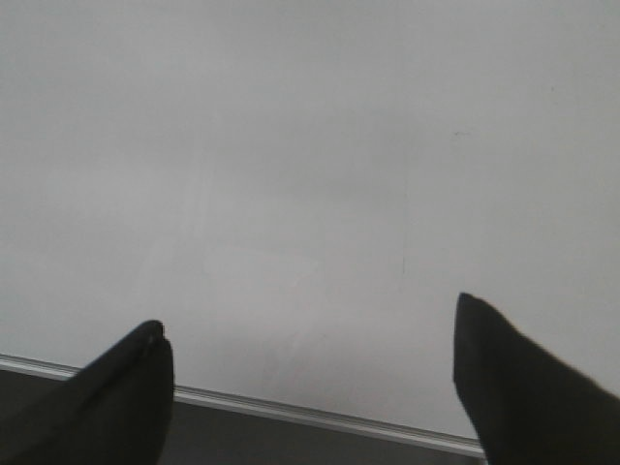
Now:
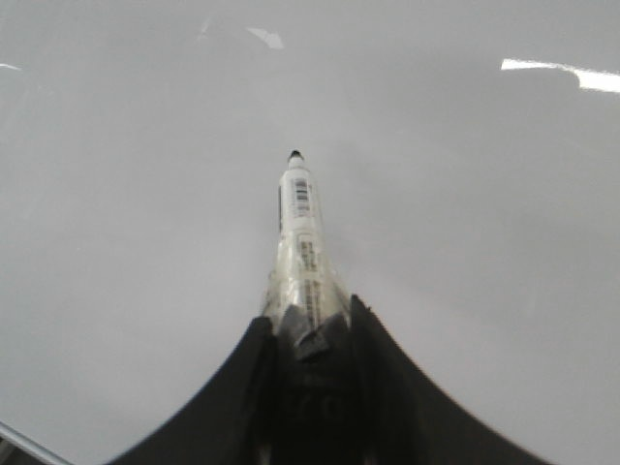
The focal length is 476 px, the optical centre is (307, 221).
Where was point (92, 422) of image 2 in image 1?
out of view
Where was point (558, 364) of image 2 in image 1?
[326, 104]
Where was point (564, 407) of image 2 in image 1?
[337, 142]
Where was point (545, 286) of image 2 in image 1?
[304, 33]
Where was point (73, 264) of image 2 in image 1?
out of view
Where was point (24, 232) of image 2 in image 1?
out of view
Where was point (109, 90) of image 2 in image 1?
out of view
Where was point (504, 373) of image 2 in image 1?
[288, 125]
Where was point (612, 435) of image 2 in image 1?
[375, 156]
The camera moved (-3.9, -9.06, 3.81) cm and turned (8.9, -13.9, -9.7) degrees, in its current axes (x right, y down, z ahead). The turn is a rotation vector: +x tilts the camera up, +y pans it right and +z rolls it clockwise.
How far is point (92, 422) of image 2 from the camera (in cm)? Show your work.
Same point in image 1: out of view, so can't triangulate
Estimated depth ≈ 42.5 cm
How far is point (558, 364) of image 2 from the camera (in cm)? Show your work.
Same point in image 1: (326, 104)
Lens distortion: small
Corrected for the turn = (326, 104) rotated by (-8.9, 13.9, 9.7) degrees = (457, 192)
Parallax in y = 192 − 364 = -172 px
Pixels from centre = 192 − 221 = -29 px
Depth = (focal length × move down − pixels from centre × move ahead) ÷ parallax = (476 × (-9.06) − (-29) × 3.81) ÷ (-172) = (-4312.56 − (-110.49)) ÷ (-172) = -4202.07 ÷ (-172) = 24.4 cm
